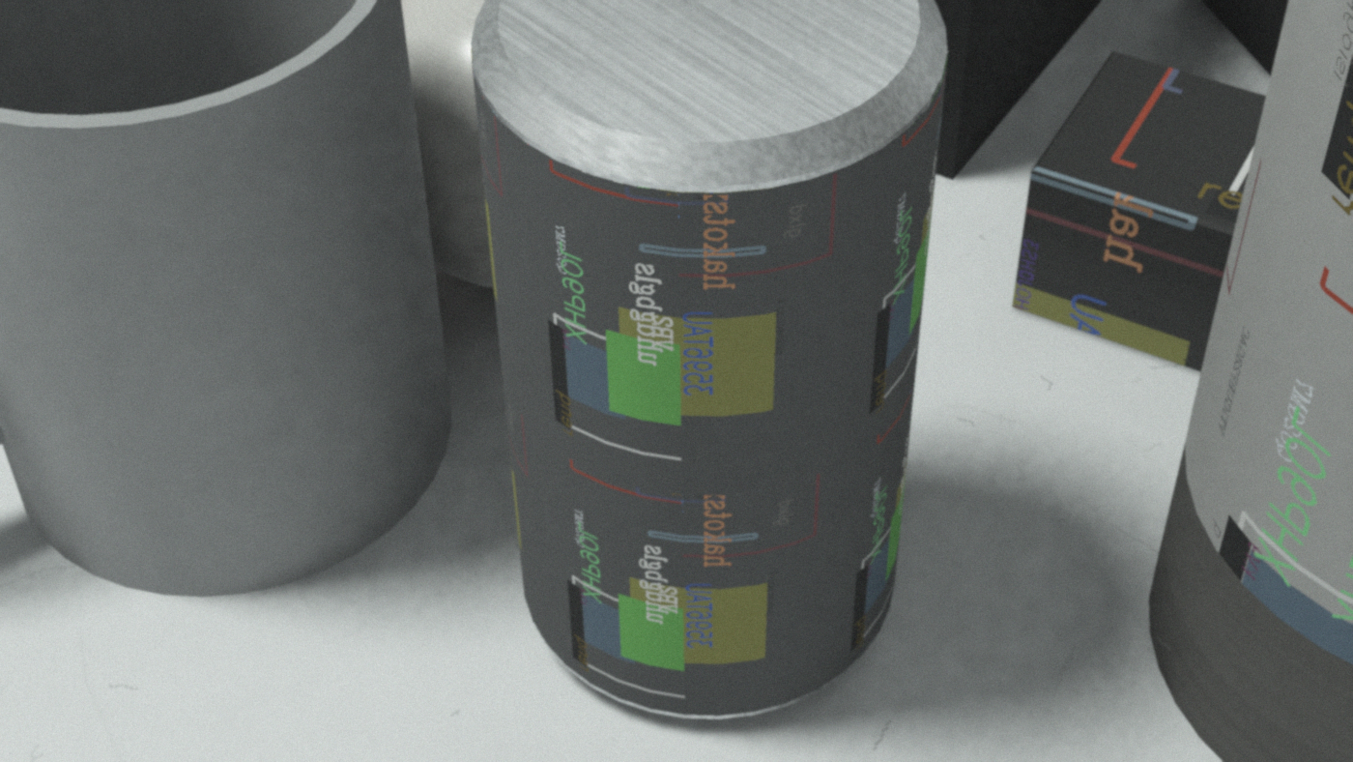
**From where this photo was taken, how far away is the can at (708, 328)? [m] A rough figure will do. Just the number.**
0.28

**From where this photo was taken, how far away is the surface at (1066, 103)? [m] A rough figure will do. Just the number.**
0.47

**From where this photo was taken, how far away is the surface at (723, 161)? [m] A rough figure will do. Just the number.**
0.26

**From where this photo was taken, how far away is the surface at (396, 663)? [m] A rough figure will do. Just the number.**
0.36

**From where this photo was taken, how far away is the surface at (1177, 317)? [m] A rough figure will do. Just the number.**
0.40

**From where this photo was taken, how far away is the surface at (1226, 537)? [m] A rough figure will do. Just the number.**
0.32

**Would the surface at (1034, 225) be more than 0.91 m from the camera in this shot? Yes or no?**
no

